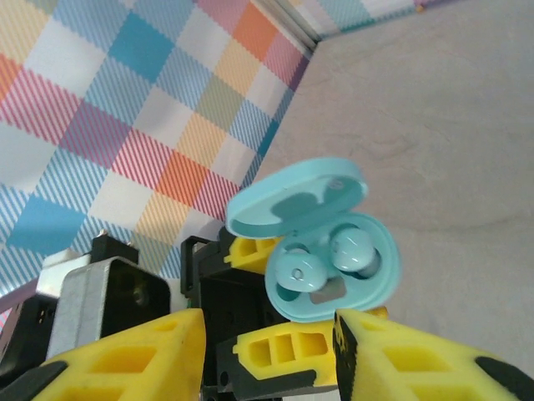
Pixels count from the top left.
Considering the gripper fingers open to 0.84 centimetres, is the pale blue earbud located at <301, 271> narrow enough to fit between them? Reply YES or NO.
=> NO
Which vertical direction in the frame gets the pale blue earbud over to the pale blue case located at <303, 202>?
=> up
